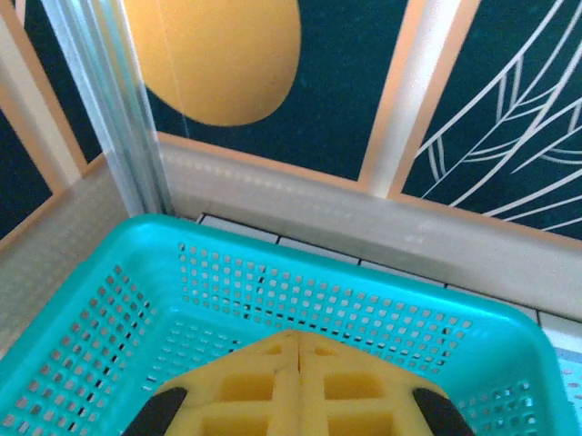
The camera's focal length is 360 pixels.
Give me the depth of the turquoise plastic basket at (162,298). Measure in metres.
0.347m.
